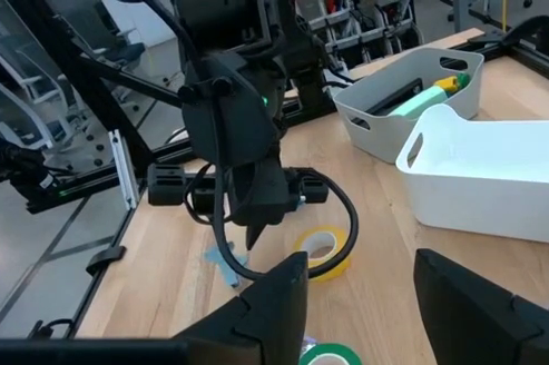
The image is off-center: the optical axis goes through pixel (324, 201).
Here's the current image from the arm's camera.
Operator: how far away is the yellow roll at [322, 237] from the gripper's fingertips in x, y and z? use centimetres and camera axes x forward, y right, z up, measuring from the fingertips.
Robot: (31.2, -1.5, -2.2)
